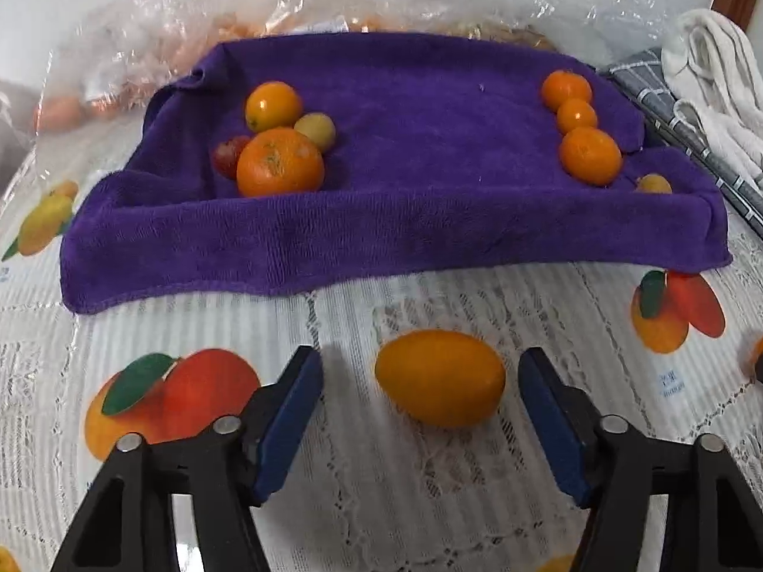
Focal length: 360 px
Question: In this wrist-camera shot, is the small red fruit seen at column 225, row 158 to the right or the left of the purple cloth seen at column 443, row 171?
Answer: Left

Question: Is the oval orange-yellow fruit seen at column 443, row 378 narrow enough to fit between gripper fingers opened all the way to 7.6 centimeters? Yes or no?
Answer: Yes

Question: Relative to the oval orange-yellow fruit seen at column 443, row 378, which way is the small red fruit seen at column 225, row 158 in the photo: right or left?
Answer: Left

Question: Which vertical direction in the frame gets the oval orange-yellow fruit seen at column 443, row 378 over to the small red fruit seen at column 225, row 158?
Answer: Up

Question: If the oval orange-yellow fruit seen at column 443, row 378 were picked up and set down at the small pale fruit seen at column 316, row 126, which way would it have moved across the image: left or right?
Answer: Left

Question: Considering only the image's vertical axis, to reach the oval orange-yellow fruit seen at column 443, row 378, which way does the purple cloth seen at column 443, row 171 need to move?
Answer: Down

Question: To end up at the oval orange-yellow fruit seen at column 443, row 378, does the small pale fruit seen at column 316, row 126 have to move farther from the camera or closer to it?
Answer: Closer

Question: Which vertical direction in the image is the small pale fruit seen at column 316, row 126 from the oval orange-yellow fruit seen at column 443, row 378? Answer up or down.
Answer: Up

